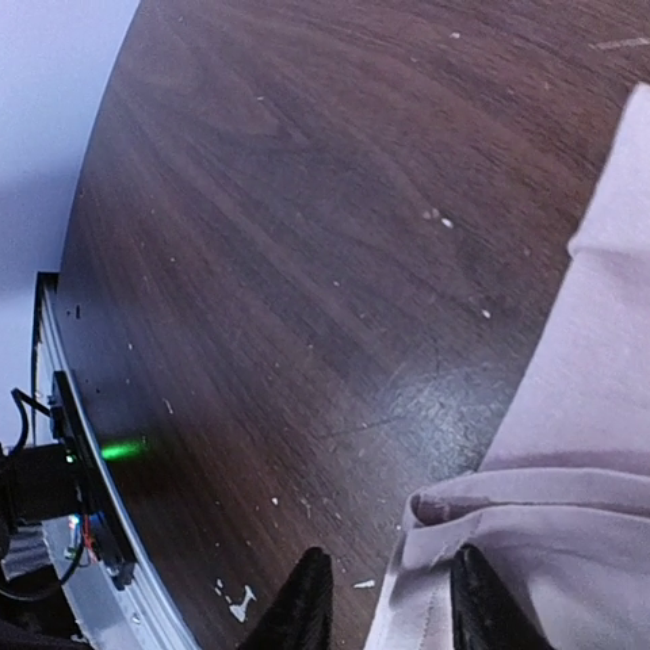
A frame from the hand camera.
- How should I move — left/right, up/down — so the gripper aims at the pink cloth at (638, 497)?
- Correction is 4.1 centimetres to the right and 3.4 centimetres up.
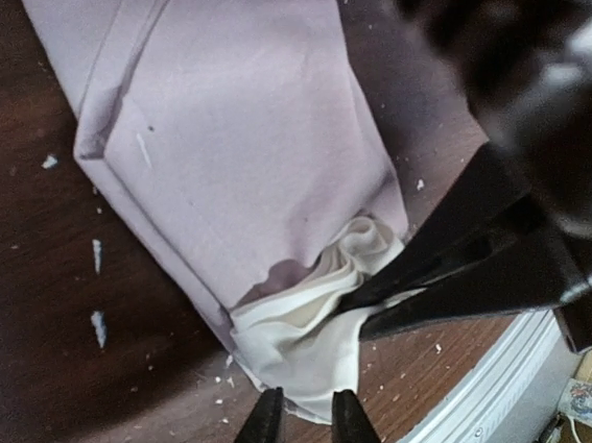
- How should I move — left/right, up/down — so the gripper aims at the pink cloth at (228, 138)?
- Correction is 2.5 centimetres to the left and 6.7 centimetres up.
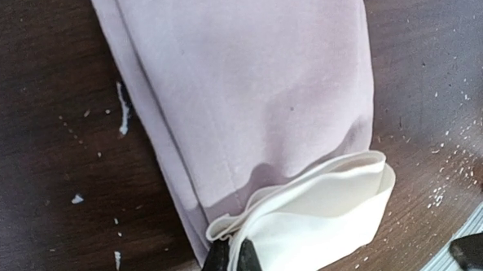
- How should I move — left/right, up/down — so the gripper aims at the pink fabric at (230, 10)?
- Correction is 0.1 centimetres to the left and 8.1 centimetres up.
